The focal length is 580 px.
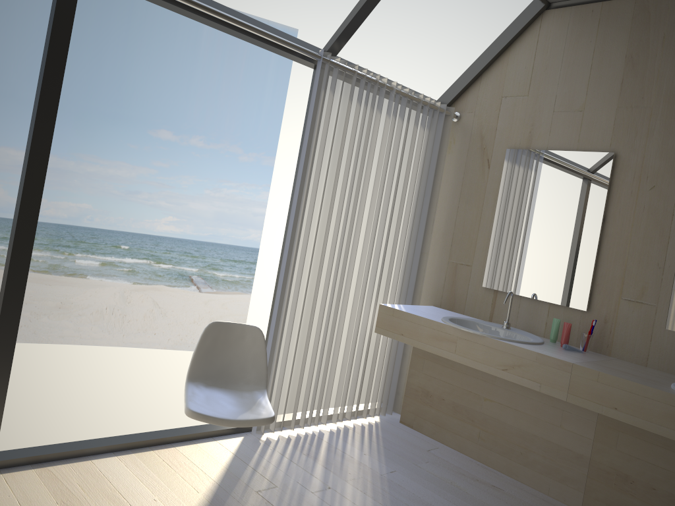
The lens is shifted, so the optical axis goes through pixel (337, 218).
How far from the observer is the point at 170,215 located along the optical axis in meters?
13.0

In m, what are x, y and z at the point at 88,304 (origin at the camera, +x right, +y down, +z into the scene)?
(-5.27, 1.82, 12.32)

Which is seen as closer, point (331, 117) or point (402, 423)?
point (331, 117)

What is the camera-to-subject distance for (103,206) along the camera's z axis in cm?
1231

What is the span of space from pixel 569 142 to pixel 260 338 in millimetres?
2065

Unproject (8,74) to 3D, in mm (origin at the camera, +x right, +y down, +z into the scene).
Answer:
(-6289, -2755, 11167)

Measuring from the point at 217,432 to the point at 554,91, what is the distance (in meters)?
2.71

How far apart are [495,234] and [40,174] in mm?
2519

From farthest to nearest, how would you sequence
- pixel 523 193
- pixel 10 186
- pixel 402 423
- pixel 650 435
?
pixel 10 186, pixel 402 423, pixel 523 193, pixel 650 435

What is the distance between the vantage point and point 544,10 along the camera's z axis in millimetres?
3572

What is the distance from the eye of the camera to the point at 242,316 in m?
13.8

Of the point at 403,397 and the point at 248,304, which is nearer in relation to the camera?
the point at 403,397

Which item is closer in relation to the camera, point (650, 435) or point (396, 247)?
point (650, 435)

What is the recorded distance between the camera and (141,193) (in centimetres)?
1265

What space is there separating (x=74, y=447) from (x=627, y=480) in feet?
8.43

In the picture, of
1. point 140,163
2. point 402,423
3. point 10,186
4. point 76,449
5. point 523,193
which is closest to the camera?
point 76,449

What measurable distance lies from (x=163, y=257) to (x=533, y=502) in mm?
11155

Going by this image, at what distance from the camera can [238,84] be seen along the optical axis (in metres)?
13.4

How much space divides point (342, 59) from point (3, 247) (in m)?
10.5

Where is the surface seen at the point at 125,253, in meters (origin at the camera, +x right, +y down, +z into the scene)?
(-4.57, 0.78, 12.59)

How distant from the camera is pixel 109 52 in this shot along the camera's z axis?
12.1 meters

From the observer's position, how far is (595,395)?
256cm

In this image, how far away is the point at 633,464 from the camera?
2779mm
